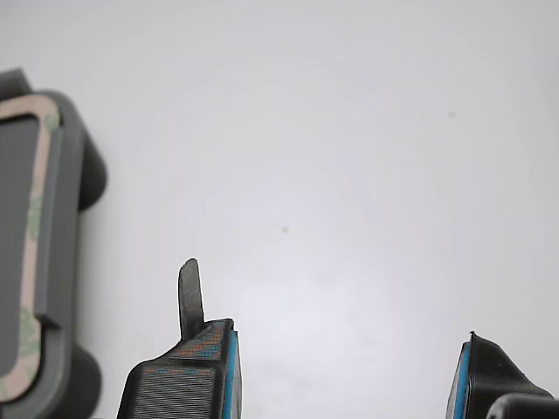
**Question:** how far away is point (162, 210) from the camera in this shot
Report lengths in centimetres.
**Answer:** 31.9 centimetres

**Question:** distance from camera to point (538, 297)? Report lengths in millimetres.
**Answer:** 289 millimetres

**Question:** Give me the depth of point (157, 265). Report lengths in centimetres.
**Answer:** 30.6 centimetres

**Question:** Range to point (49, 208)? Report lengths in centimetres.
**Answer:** 24.0 centimetres

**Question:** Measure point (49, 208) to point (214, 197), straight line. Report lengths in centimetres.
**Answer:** 10.3 centimetres

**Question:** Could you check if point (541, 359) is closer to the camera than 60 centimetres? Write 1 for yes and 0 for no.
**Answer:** 1

